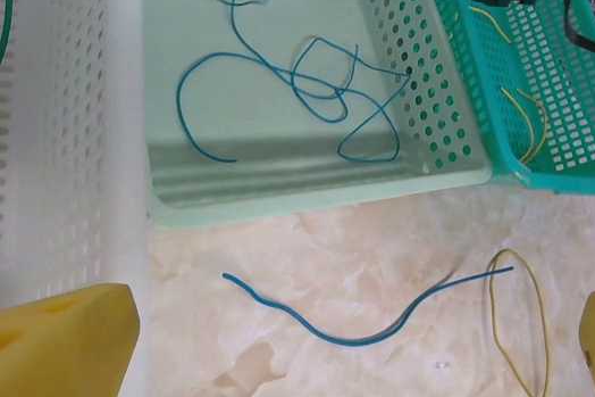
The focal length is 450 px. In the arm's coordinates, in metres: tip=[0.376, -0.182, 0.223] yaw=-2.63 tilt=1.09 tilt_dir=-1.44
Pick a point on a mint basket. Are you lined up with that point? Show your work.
Mint basket: at (443, 98)
Where the gripper would land if lowered straight down: (139, 359)
Error right in the image ≈ 0.179 m
Error up in the image ≈ 0.203 m
Image right, in the arm's axes = (cos(yaw), sin(yaw)) = (cos(-2.63), sin(-2.63)) = (-0.872, -0.490)
Image up, in the arm's axes = (-sin(yaw), cos(yaw)) = (0.490, -0.872)
Move = error right × image right + error up × image up = 0.179 × (-0.872, -0.490) + 0.203 × (0.490, -0.872) = (-0.057, -0.265) m
Goal = tip + move = (0.376, -0.182) + (-0.057, -0.265) = (0.319, -0.447) m
Distance to move = √((-0.057)² + (-0.265)²) = 0.271 m
Lined up (within 0.02 m)? 0.271 ≥ 0.02, so no
